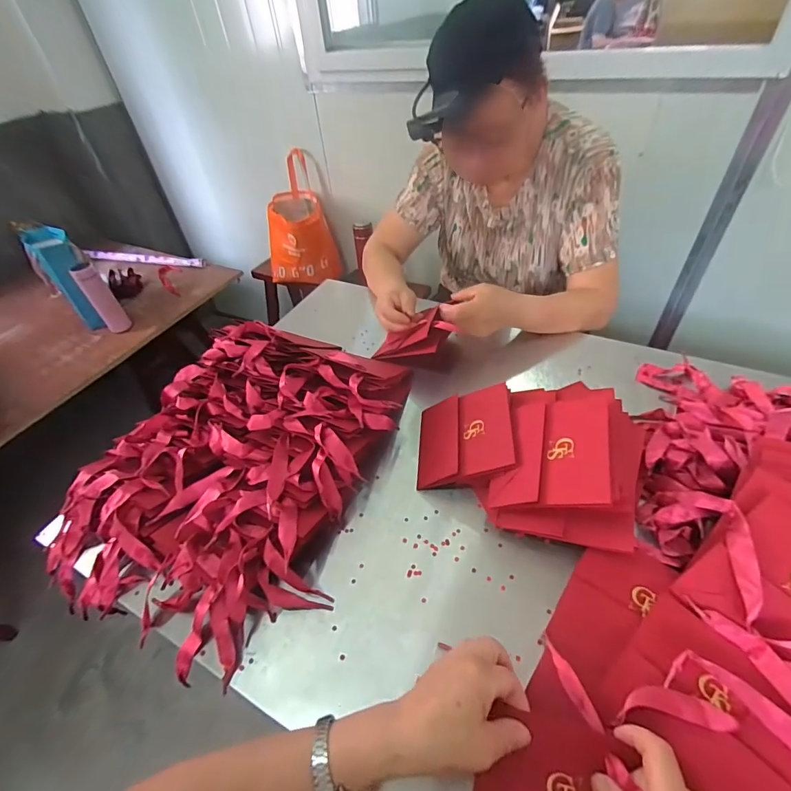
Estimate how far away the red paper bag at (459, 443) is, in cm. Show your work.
Edge pixels: (505, 384), (417, 489)
Physical size ≈ 19.0 cm
Apparent size = √((505 − 417)² + (489 − 384)²) = 137 px
Focal length ≈ 410 px
Distance from the camera = focal length × physical size / apparent size = 410 × 19.0 / 137 = 56.9 cm
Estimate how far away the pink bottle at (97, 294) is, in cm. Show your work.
Edge pixels: (79, 266), (125, 332)
Physical size ≈ 25.2 cm
Apparent size = √((125 − 79)² + (332 − 266)²) = 80 px
Distance from the camera = focal length × physical size / apparent size = 410 × 25.2 / 80 = 129.2 cm
